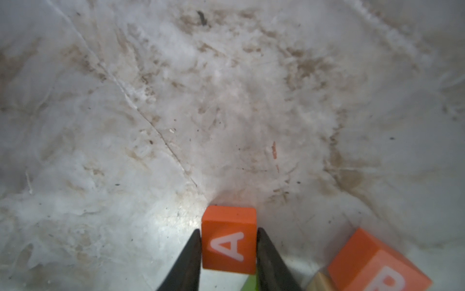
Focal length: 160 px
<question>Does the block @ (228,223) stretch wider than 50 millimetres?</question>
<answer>no</answer>
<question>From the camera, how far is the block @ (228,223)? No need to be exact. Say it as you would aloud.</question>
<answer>eighty-five millimetres</answer>
